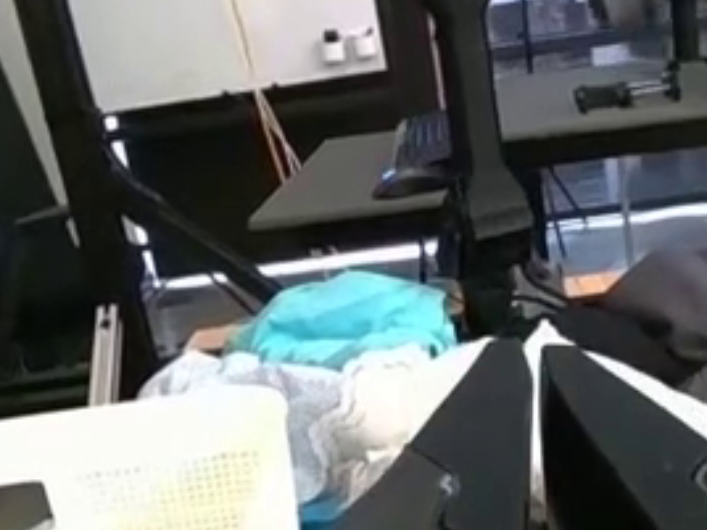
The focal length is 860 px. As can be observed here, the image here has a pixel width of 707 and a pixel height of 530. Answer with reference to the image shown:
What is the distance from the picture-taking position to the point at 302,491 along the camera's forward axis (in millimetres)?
625

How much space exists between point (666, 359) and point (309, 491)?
0.305 m

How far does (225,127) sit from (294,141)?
28.1 cm

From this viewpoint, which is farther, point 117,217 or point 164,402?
point 117,217

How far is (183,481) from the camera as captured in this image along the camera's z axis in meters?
0.363

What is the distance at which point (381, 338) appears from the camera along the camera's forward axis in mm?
761

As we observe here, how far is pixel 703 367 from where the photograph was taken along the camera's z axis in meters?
0.672

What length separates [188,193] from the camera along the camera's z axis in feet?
12.010

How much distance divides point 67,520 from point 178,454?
0.055 meters

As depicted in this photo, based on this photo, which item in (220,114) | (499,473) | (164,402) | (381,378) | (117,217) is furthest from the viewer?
(220,114)

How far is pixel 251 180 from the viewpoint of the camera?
361.2 cm

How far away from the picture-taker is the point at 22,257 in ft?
7.837

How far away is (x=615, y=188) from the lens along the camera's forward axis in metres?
3.463

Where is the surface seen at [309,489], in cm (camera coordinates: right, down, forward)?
(-2.9, 15.9, 62.2)

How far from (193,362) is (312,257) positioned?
1.810 feet

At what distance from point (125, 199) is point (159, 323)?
0.464 ft

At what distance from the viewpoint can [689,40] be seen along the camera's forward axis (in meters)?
1.473

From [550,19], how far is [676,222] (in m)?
0.999

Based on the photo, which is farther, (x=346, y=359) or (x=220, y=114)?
(x=220, y=114)

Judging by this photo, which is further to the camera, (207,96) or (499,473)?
(207,96)

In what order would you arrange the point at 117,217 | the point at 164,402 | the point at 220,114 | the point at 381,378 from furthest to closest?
the point at 220,114
the point at 117,217
the point at 381,378
the point at 164,402

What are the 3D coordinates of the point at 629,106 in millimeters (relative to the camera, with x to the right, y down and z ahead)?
(408, -234, 1217)

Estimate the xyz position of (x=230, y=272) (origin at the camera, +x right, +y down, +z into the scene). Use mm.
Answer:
(-119, 7, 876)
